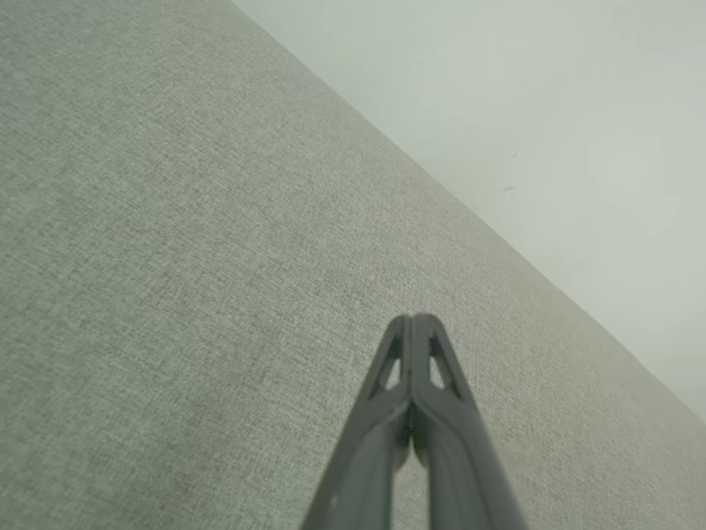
Q: Measure point (64, 507) to point (487, 163), straight line.
a) 0.415m
b) 0.626m
A: b
Q: Depth to point (487, 163), please.
a) 0.435m
b) 0.649m
A: b
Q: Which one is more distant from the lens: point (182, 433) or point (180, 257)?
a) point (182, 433)
b) point (180, 257)
A: b
